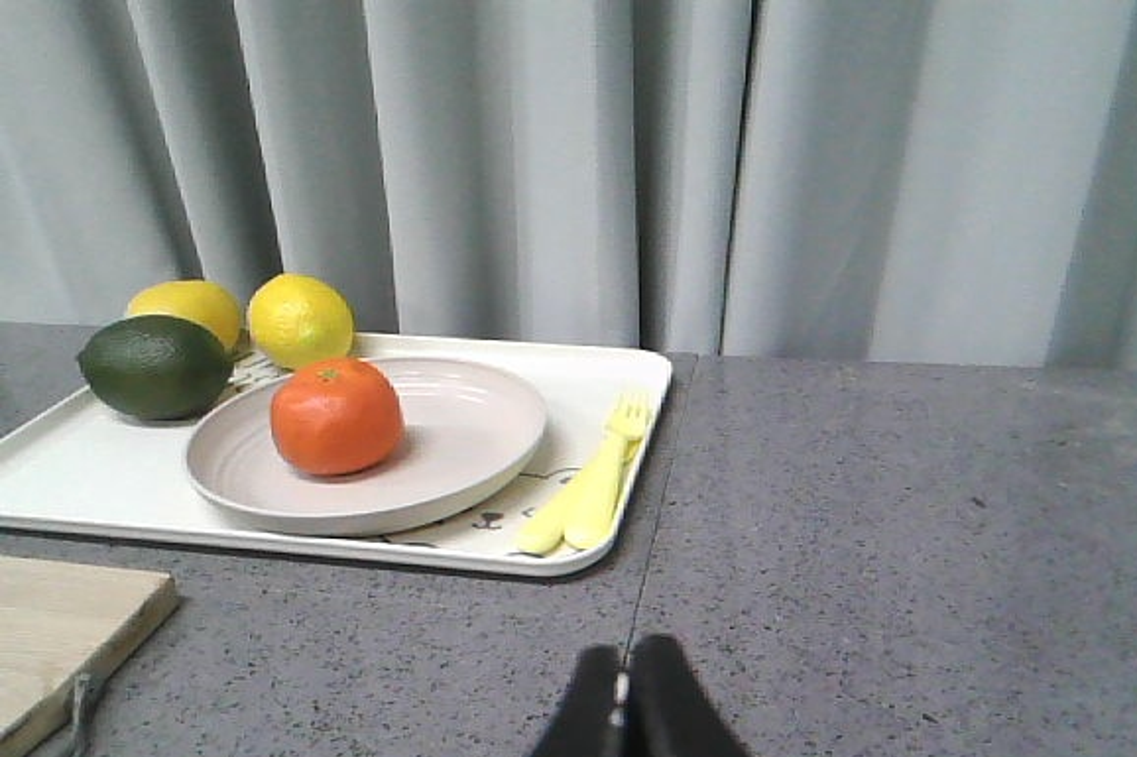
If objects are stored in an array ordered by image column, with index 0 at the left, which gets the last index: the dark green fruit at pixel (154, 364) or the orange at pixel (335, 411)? the orange
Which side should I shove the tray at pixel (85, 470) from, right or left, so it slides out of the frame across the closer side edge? right
